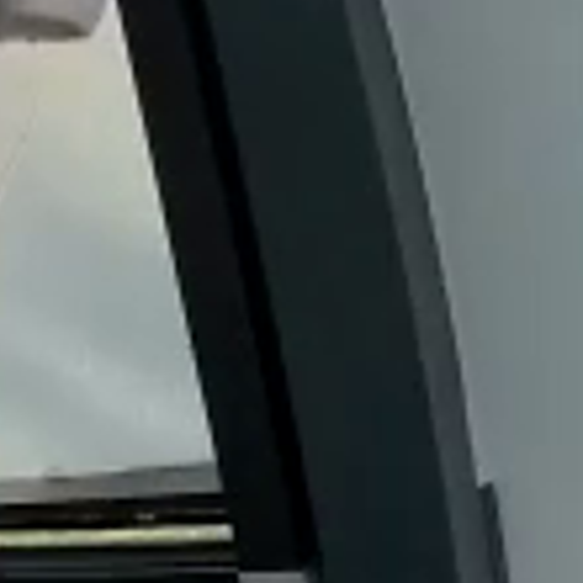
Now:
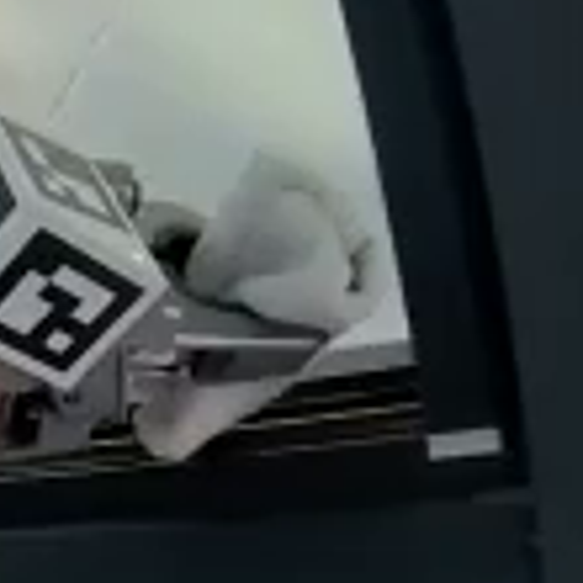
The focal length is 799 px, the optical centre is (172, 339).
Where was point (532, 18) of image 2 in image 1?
[318, 158]
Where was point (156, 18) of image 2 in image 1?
[63, 134]
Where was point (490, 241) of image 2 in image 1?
[286, 381]
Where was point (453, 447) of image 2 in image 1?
out of view
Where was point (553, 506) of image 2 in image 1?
out of view
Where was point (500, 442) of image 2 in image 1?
out of view
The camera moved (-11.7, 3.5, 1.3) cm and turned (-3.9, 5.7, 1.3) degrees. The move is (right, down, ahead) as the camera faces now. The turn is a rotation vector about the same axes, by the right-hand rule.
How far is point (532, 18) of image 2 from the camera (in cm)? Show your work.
In image 1: (318, 158)
Lens distortion: too large to triangulate
Depth by eye ≈ 28.7 cm
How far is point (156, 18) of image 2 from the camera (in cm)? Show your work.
In image 1: (63, 134)
Lens distortion: too large to triangulate
Depth by eye ≈ 48.8 cm
